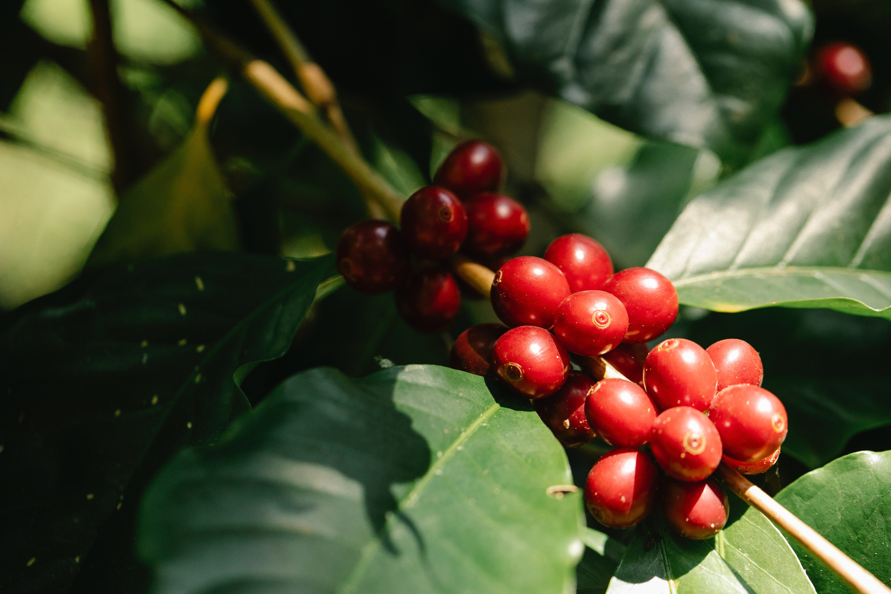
Please give distance of the dark red coffee cherry near (748,421) from the coffee cherry cluster near (639,410). Measure in metres.
Answer: 0.019 metres
Between the coffee cherry cluster near (639,410) and point (181,505), which is at greater depth?
Answer: the coffee cherry cluster near (639,410)
What distance is the dark red coffee cherry near (748,421) from the camera at? Measure in metres.
Answer: 0.122 metres
Checking: how far is point (448,453) from my camera right now? Measure in metres.
Answer: 0.126 metres
Point (823,483) is it farther from camera than point (170,483)?
Answer: yes
Please give distance of point (823,483) from point (170,483). Measure in metres.
Answer: 0.128 metres
